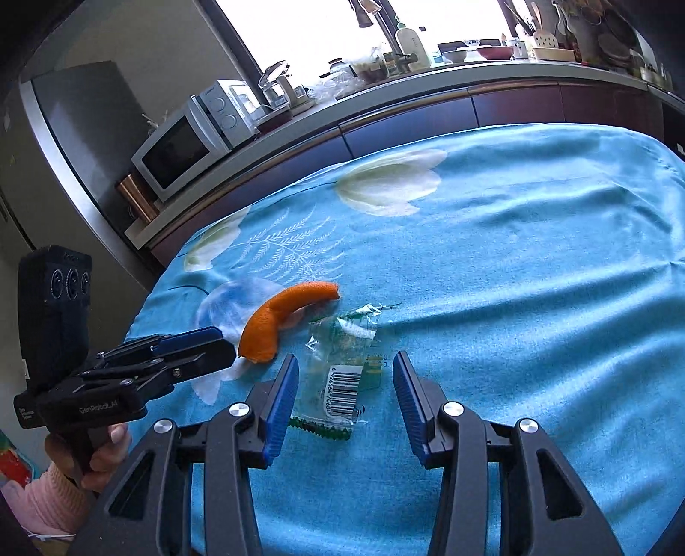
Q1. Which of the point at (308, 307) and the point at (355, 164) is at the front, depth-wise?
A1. point at (308, 307)

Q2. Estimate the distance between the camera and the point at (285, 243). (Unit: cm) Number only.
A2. 27.7

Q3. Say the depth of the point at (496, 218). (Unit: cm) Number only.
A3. 16.9

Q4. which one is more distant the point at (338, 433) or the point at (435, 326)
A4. point at (435, 326)

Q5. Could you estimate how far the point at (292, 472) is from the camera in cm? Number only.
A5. 11.5

